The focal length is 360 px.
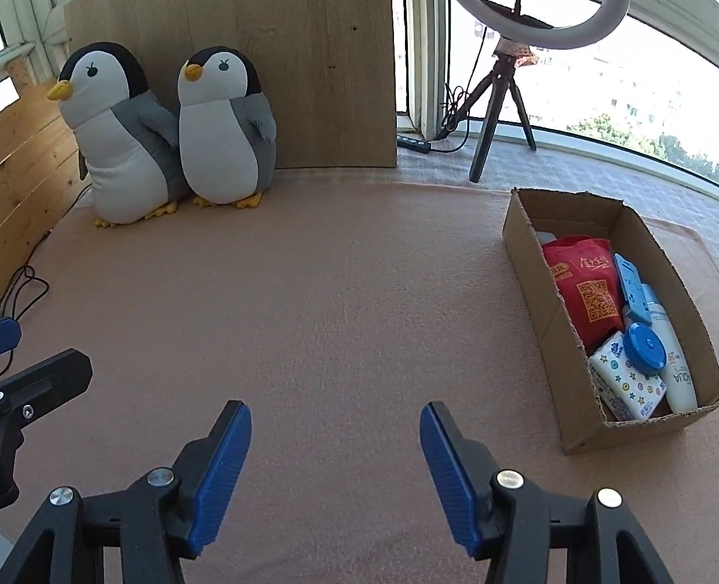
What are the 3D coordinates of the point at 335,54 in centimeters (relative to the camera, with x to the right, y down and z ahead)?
(-2.6, -31.7, 40.0)

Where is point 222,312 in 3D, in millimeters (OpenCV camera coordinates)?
(-134, 19, 331)

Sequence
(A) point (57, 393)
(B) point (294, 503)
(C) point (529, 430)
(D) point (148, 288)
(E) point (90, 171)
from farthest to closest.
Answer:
1. (E) point (90, 171)
2. (D) point (148, 288)
3. (C) point (529, 430)
4. (B) point (294, 503)
5. (A) point (57, 393)

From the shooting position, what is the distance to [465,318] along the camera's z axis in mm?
315

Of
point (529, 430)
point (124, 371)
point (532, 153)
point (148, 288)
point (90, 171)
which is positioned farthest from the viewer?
point (532, 153)

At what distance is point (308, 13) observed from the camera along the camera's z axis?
0.362m

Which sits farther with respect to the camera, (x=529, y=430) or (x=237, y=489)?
(x=529, y=430)

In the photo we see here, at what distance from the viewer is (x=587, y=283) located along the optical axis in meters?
0.268

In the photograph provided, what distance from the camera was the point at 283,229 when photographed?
410 millimetres

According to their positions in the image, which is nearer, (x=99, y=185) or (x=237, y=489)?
(x=237, y=489)

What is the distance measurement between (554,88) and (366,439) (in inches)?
25.61

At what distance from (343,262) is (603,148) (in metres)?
0.590

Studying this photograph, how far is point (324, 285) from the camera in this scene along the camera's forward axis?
34.8cm

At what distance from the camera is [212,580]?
0.565ft

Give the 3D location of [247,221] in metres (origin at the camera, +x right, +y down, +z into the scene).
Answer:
(-0.139, -0.090, 0.427)

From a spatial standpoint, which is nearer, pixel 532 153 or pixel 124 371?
pixel 124 371

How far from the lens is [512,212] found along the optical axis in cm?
34.1

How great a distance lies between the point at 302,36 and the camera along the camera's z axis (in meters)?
0.385

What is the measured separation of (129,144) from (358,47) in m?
0.329

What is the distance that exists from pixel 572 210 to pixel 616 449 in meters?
0.260

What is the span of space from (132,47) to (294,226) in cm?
41.8

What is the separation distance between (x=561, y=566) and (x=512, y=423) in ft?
0.405

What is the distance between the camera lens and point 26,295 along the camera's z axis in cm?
37.3
